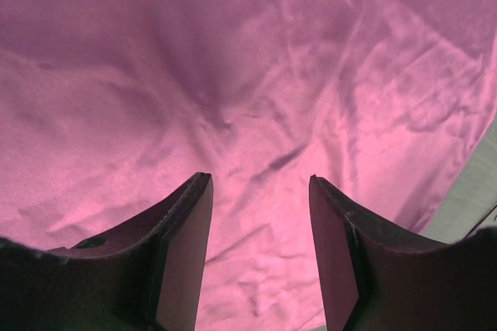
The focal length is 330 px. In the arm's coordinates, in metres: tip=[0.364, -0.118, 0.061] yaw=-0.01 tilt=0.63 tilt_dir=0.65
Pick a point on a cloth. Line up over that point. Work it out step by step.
Cloth: at (261, 64)
Going straight down, the gripper lands at: (217, 136)
Offset right in the picture ≈ 0.028 m
Offset up in the picture ≈ 0.038 m
Picture right, in the arm's axes = (cos(yaw), sin(yaw)) = (cos(-0.01), sin(-0.01)) = (1.000, -0.010)
Picture up, in the arm's axes = (-sin(yaw), cos(yaw)) = (0.010, 1.000)
Move = offset right * picture right + offset up * picture up = 0.028 * (1.000, -0.010) + 0.038 * (0.010, 1.000) = (0.028, 0.038) m
New position = tip + move = (0.364, -0.118) + (0.028, 0.038) = (0.392, -0.080) m
Length of the move = sqrt(0.028^2 + 0.038^2) = 0.047 m
Already lined up (within 0.02 m)? 0.047 >= 0.02, so no
